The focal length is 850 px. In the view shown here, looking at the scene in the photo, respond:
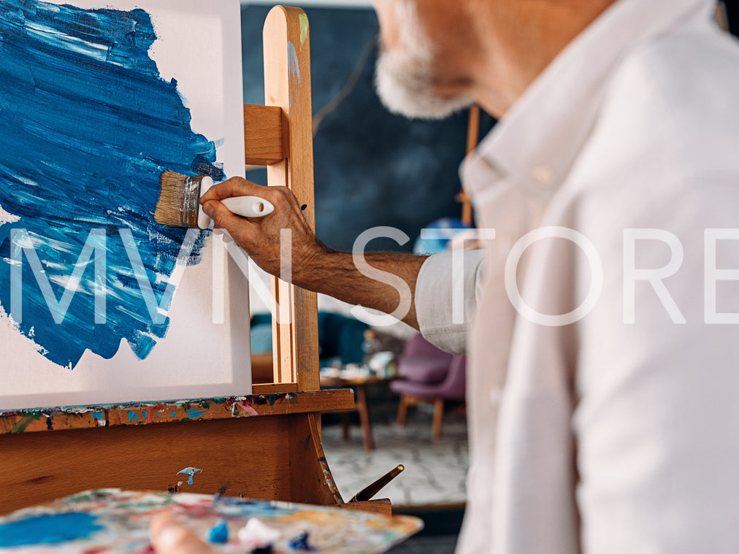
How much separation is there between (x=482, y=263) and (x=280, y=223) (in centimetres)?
30

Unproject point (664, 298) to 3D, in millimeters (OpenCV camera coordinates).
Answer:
(174, 13, 503)

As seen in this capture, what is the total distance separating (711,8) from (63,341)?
907 mm

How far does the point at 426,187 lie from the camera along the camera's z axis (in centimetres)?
650

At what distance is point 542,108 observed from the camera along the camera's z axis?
0.64 meters

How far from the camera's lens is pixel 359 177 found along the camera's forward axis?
20.7 feet

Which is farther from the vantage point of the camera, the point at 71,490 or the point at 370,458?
the point at 370,458

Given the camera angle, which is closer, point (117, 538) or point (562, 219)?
point (562, 219)

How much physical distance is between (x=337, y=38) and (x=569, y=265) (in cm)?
592

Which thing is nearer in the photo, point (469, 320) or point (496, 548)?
point (496, 548)

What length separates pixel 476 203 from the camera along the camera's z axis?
2.23 feet

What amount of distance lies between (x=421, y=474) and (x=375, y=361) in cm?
121

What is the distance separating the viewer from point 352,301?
1.31 metres

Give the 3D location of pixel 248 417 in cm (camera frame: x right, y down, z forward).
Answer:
(-18, 21, 125)

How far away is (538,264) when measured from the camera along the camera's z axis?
59cm

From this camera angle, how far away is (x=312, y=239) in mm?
1287

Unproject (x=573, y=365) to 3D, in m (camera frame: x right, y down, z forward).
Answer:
(0.14, 0.06, 0.59)

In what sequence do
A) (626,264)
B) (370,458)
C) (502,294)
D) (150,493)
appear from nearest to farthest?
(626,264)
(502,294)
(150,493)
(370,458)

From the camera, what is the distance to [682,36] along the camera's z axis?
0.63m

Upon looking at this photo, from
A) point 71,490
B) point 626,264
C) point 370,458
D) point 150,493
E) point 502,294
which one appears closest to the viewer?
point 626,264

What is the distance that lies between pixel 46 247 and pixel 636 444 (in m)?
0.92

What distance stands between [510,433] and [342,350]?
5221 millimetres

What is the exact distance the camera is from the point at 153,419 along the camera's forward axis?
1.15m
